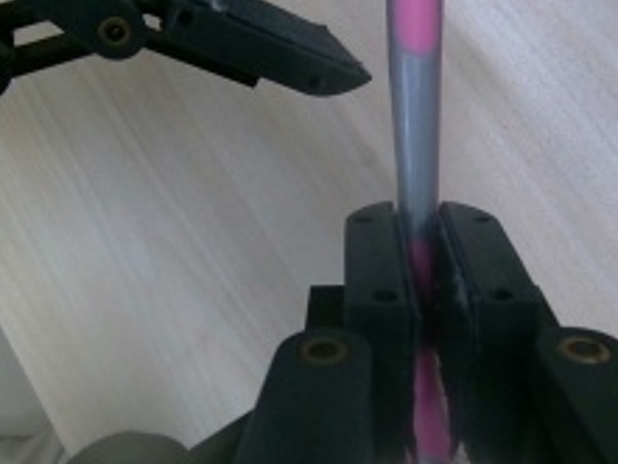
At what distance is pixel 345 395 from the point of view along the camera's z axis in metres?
0.064

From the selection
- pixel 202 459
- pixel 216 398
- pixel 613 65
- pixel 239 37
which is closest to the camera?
pixel 202 459

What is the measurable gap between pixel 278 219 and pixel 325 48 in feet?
0.300

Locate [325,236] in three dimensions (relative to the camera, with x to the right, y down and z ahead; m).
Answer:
(0.006, 0.001, 0.198)

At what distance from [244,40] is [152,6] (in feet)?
0.091

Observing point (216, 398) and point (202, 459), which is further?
point (216, 398)

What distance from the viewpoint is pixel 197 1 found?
91 mm

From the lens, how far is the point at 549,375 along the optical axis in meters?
0.066

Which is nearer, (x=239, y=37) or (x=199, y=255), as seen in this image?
(x=239, y=37)

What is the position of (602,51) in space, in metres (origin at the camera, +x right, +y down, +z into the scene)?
(0.086, -0.053, 0.170)

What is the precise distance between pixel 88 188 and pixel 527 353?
189 mm

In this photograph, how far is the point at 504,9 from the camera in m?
0.179

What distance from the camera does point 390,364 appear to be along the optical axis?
0.078 metres

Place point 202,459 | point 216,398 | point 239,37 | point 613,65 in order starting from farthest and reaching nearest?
1. point 216,398
2. point 613,65
3. point 239,37
4. point 202,459

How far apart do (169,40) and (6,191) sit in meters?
0.166

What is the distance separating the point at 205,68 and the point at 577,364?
9.0 centimetres

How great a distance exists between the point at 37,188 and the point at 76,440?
9.3 cm

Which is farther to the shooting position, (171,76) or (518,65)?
(171,76)

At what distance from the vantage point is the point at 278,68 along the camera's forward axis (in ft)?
0.361

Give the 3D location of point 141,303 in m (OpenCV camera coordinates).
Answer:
(-0.058, 0.025, 0.220)

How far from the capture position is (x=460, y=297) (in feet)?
0.269

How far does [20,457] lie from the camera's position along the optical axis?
1.134 ft

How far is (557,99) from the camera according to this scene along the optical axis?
174 millimetres
